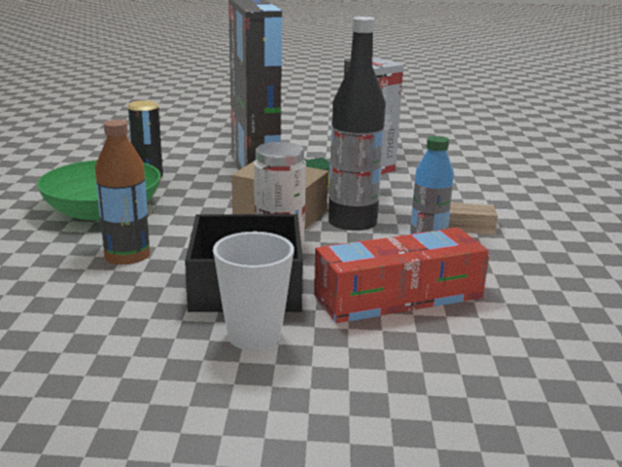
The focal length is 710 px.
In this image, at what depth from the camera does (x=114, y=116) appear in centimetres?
161.8

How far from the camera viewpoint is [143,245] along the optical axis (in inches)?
37.18

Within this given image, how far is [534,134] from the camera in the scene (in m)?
1.546

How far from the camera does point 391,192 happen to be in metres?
1.211

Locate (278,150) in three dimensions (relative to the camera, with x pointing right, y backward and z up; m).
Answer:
(-0.043, -0.935, 0.110)

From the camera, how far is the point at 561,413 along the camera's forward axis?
68.6 cm

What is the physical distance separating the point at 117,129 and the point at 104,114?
2.634 feet

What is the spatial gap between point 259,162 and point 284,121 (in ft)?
2.268

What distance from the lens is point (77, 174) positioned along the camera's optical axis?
115.2cm

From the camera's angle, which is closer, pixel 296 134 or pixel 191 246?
pixel 191 246

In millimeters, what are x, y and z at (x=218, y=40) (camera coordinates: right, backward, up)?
(-343, -2600, 713)

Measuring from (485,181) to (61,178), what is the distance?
0.727 metres

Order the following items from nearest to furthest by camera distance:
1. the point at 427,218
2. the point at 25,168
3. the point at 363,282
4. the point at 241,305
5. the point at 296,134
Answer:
the point at 241,305, the point at 363,282, the point at 427,218, the point at 25,168, the point at 296,134

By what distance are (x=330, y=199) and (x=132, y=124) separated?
377mm

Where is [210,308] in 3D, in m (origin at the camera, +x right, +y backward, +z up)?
(-0.119, -0.832, -0.089)

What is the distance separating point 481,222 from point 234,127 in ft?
1.615

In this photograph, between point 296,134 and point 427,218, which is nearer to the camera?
point 427,218

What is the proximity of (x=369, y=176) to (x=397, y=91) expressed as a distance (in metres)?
0.277

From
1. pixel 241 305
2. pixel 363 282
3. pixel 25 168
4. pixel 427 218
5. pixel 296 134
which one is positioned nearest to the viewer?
pixel 241 305

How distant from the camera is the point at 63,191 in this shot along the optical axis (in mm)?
1124

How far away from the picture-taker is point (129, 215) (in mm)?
913

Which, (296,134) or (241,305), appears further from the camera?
(296,134)

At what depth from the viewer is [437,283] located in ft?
2.785
